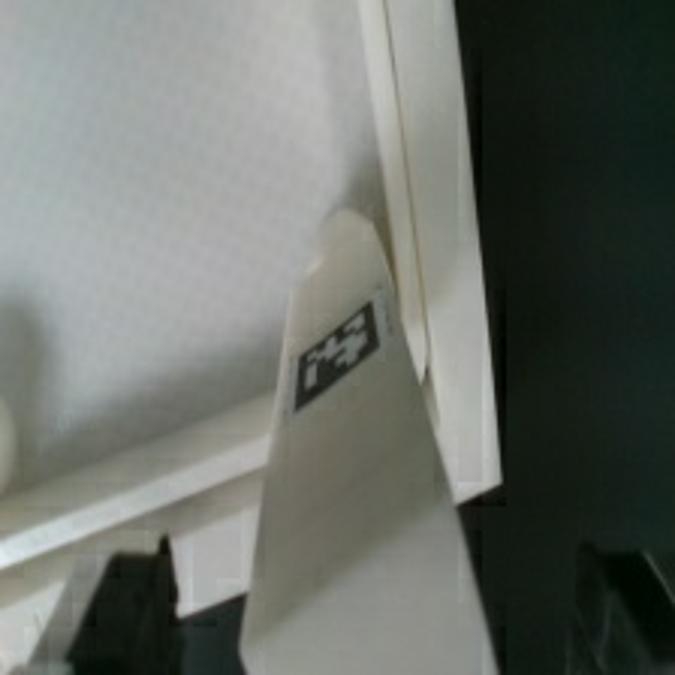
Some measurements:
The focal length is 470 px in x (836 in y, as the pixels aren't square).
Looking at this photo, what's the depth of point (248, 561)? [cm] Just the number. 18.8
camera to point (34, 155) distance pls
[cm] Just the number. 18.3
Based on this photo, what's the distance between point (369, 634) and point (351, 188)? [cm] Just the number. 13.4
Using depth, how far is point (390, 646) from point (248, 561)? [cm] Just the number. 13.4
